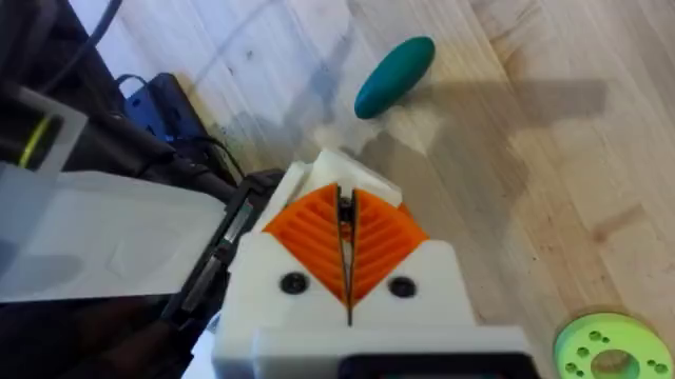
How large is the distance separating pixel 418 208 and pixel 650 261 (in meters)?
0.20

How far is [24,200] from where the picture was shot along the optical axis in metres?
0.14

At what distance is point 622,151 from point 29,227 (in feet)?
1.31

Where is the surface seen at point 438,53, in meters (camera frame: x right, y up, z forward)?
(0.086, 0.117, 0.345)

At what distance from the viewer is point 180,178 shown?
225 mm

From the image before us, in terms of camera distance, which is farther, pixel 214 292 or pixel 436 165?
pixel 436 165

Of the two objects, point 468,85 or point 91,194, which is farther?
point 468,85

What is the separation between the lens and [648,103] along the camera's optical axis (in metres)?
0.31

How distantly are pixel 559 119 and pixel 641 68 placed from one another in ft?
0.23

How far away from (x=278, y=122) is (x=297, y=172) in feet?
0.67

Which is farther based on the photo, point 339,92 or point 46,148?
point 339,92

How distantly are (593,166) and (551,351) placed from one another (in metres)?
0.18

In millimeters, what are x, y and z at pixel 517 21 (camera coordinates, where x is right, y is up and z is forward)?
(148, 138, 325)

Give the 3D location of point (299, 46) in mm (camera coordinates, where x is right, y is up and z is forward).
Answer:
(-42, 133, 374)

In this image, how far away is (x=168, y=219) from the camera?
18.7 cm

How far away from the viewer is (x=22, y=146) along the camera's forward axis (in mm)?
114

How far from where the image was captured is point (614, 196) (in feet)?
1.09

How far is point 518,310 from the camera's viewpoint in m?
0.37

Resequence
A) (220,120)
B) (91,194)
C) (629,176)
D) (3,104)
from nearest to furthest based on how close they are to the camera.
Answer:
(3,104)
(91,194)
(629,176)
(220,120)

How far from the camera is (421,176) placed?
0.37m

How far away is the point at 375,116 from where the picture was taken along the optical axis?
35.8 cm

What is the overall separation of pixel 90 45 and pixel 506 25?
32.1 cm

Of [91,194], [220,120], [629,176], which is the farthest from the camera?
[220,120]
